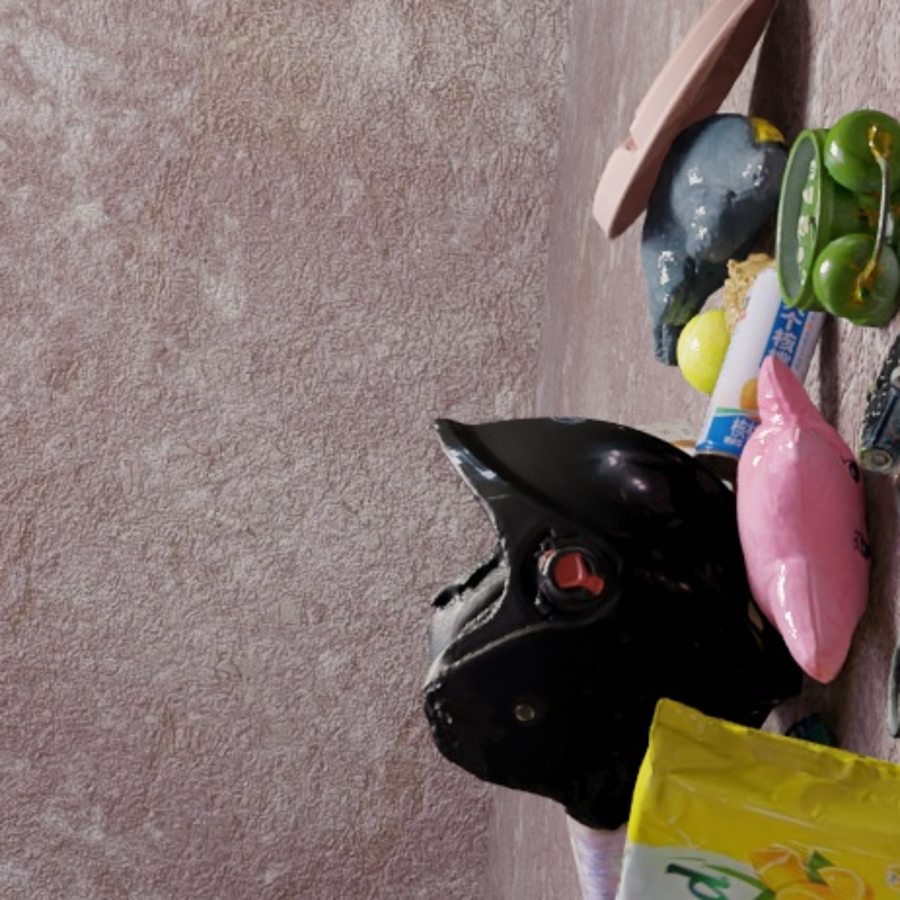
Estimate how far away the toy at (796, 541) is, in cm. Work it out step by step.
Opposite edges: (787, 366), (816, 683)
Real span: about 18.0 cm
Apparent span = sqrt((816 - 787)^2 + (683 - 366)^2) = 318 px
Focal length: about 1790 px
Depth = focal length * real span / apparent span = 1790 * 18.0 / 318 = 101.3 cm
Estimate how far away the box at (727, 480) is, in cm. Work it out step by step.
Opposite edges: (660, 423), (784, 726)
Real span: about 23.6 cm
Apparent span = sqrt((784 - 660)^2 + (726 - 423)^2) = 327 px
Depth = focal length * real span / apparent span = 1790 * 23.6 / 327 = 129.2 cm
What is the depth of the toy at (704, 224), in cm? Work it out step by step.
Opposite edges: (754, 117), (659, 362)
Real span: about 19.5 cm
Apparent span = sqrt((754 - 659)^2 + (362 - 117)^2) = 263 px
Depth = focal length * real span / apparent span = 1790 * 19.5 / 263 = 132.7 cm
